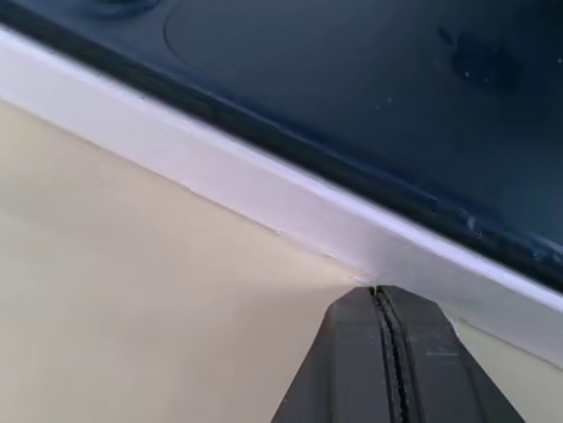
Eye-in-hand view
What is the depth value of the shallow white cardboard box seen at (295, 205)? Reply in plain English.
9.2 cm from the camera.
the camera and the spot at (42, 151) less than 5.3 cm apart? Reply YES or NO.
NO
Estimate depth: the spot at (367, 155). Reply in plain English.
The depth is 8.8 cm.
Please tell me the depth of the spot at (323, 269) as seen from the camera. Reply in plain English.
Depth: 10.1 cm.
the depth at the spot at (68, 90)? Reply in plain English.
Approximately 9.8 cm.
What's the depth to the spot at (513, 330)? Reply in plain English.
9.2 cm or so.
